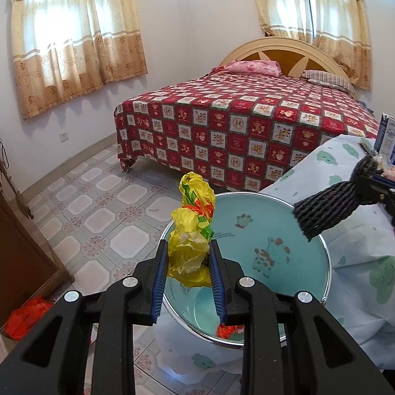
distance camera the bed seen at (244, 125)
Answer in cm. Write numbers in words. Seventy-six centimetres.
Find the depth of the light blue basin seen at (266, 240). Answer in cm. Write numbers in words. Thirty-three centimetres.
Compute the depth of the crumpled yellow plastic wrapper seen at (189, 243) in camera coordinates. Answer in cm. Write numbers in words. Eleven centimetres.
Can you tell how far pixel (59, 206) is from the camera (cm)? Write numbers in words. One hundred twenty-six centimetres.
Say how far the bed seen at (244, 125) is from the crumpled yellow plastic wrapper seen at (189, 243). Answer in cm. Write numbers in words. Seventy-six centimetres.
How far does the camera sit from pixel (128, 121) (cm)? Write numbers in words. One hundred seventeen centimetres.
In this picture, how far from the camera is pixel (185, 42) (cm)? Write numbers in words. Two hundred thirty centimetres.
